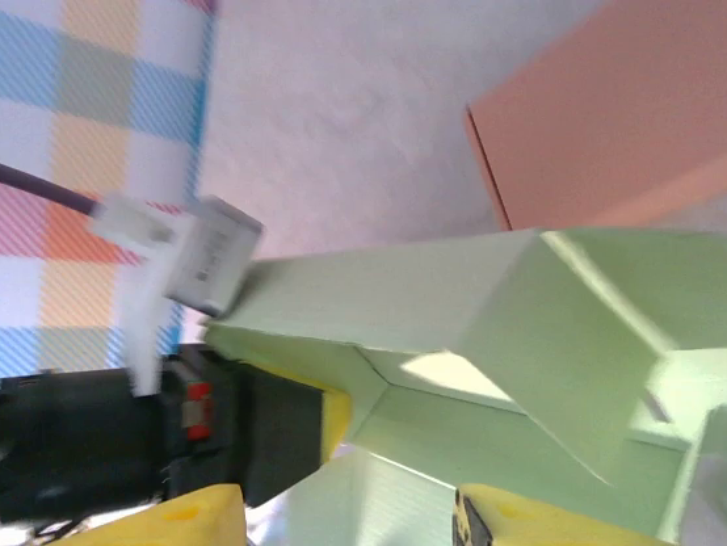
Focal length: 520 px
- Distance of the salmon-orange card sheet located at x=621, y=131 from the lens, in mm?
= 252
- If the end effector should aim straight at the salmon-orange card sheet, what in-plane move is needed, in mm?
= right: 137, then up: 43
